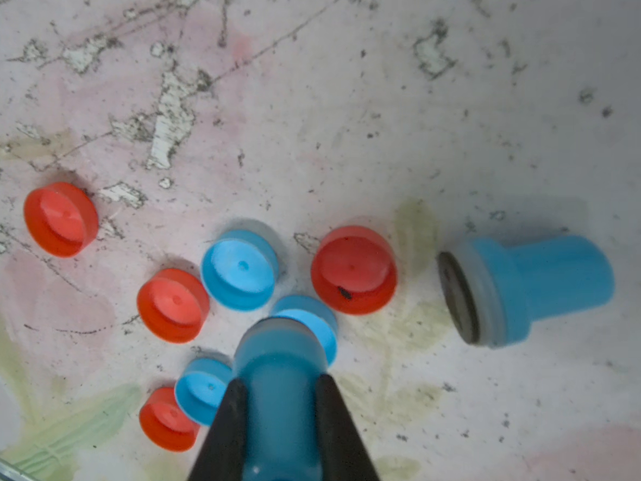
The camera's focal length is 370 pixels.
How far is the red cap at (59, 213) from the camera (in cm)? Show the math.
Real span ≈ 2.7 cm
Opposite edges: (49, 184), (74, 255)
Apparent span = √((74 - 49)² + (255 - 184)²) = 75 px
Distance from the camera = focal length × real span / apparent span = 370 × 2.7 / 75 = 13.3 cm
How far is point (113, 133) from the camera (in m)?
0.126
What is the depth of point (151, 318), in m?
0.142
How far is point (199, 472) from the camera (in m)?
0.065
